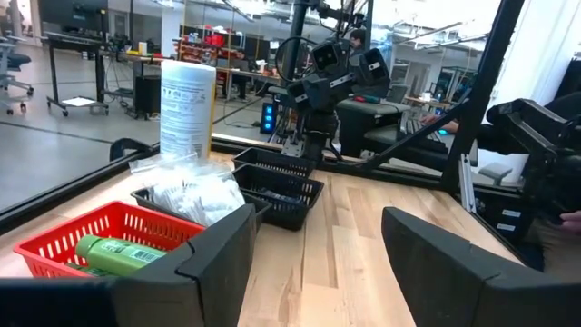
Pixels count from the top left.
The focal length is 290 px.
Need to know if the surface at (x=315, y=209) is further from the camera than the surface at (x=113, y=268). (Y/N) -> Y
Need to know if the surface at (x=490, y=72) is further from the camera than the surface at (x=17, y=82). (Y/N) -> N
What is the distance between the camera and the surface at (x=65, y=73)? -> 3.75 metres
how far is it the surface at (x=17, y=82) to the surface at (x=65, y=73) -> 0.71 metres
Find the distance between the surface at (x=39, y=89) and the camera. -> 3.32 metres
